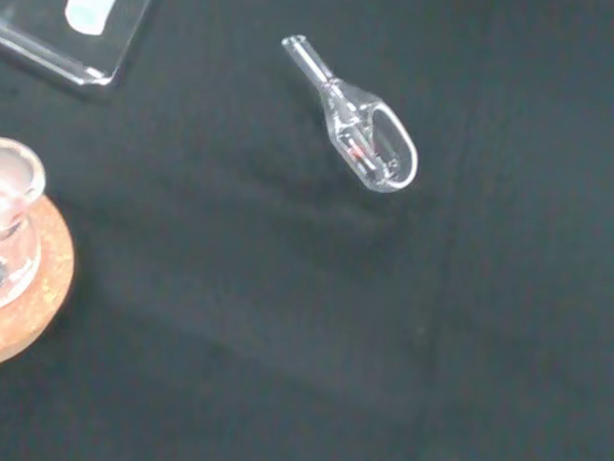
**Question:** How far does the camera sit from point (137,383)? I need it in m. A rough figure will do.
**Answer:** 0.35m

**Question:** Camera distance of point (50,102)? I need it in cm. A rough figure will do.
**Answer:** 38cm

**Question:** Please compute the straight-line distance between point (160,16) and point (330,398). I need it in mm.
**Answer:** 220mm

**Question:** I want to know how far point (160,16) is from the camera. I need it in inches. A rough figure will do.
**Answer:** 17in

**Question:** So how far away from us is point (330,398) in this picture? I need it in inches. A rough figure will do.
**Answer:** 16in

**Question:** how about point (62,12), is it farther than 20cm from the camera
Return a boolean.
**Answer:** True

